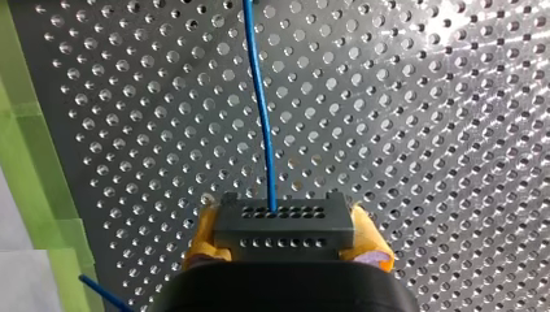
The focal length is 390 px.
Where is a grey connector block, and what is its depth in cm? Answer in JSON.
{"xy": [302, 233], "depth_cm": 11.4}
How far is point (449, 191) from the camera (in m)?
0.336
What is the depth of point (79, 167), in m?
0.332
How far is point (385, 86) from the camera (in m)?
0.311
